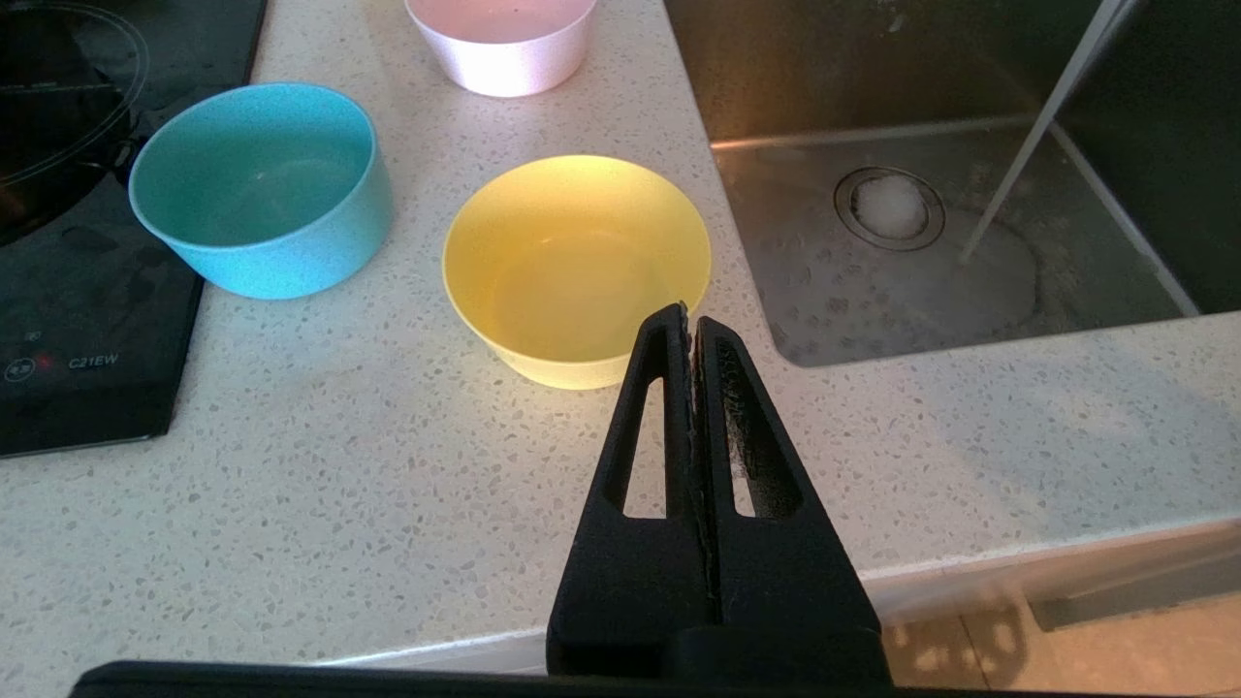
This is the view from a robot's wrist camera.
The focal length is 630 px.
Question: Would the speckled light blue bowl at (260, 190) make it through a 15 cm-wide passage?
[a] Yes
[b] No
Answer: a

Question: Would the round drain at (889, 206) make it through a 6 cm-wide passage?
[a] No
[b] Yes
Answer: a

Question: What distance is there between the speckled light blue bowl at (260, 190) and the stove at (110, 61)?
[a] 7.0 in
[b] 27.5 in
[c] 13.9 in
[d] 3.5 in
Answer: a

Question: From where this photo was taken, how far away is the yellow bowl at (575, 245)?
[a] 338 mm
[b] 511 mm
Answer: a

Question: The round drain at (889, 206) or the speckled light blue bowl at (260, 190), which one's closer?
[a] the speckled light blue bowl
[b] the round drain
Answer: a

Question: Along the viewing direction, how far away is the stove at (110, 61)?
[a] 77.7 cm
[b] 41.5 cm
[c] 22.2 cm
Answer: b

